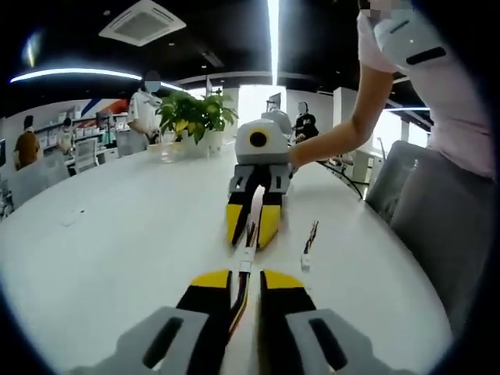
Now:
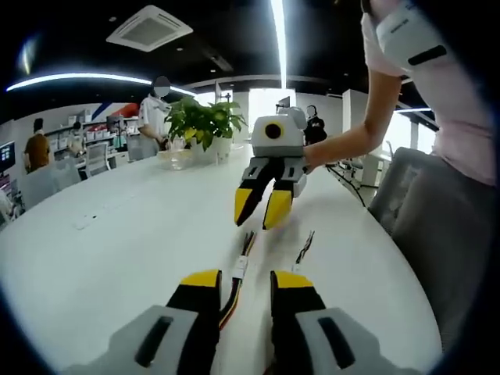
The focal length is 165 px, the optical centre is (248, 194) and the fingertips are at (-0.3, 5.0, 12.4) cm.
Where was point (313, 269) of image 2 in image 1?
[319, 261]
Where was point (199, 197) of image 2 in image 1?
[192, 190]
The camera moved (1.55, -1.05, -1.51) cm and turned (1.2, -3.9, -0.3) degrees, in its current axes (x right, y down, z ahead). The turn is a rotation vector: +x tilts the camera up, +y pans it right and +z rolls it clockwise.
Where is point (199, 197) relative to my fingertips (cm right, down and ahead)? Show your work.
Match in image 1: (192, 190)
Lens distortion: small
Corrected for the turn = (192, 190) rotated by (-1.2, 3.9, 0.3) degrees = (204, 193)
Disparity in x = 204 - 199 = 5 px, too small to triangulate
Estimated depth ≈ 36.3 cm
Right of the camera ≈ -11.1 cm
Down from the camera ≈ 0.6 cm
From the fingertips = (right, down, depth) - fingertips = (-11.1, 0.6, 36.3) - (-0.3, 5.0, 12.4) = (-10.8, -4.4, 23.9) cm
Between the fingers? no
